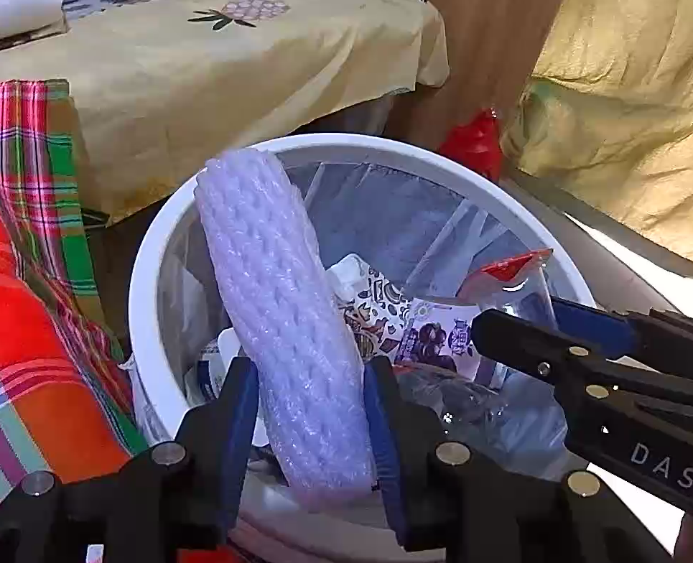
Find the distance between point (411, 426) and the camera. No need to be exact. Answer: 92 millimeters
Could you estimate how far point (102, 215) is from the camera? No need to be exact. Answer: 487 millimeters
Report the depth value at point (291, 347). No need to be exact. Answer: 125 millimeters
I need to know: is point (622, 369) over 200 millimeters from the camera? (Y/N) Answer: N
Would point (258, 299) be more than 240 millimeters from the camera in this shot? (Y/N) Answer: N
Determine whether point (503, 135) is located at a distance greater than 700 millimeters from the camera. (Y/N) Answer: Y
